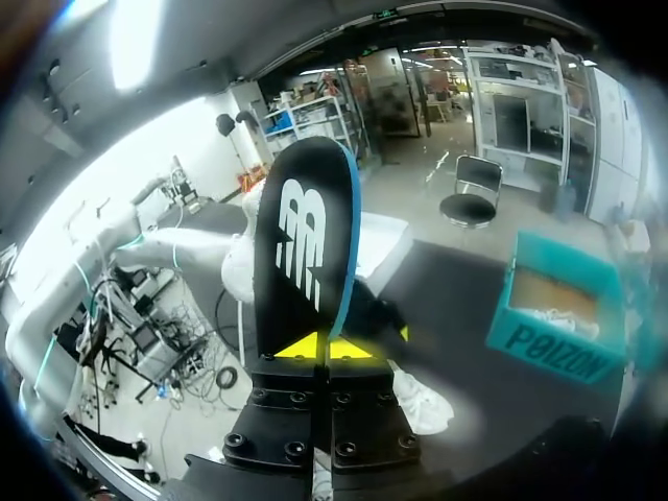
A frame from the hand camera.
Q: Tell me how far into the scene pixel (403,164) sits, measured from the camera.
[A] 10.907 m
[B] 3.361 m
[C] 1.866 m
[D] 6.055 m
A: [B]
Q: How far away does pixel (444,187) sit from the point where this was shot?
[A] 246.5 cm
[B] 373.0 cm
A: [A]
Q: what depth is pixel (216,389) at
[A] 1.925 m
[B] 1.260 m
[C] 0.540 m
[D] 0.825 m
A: [B]
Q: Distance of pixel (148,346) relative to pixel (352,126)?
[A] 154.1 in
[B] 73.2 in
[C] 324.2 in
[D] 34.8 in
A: [A]
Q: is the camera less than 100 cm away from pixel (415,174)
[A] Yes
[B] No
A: [B]
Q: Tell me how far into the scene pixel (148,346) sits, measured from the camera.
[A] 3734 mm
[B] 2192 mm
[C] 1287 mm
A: [C]
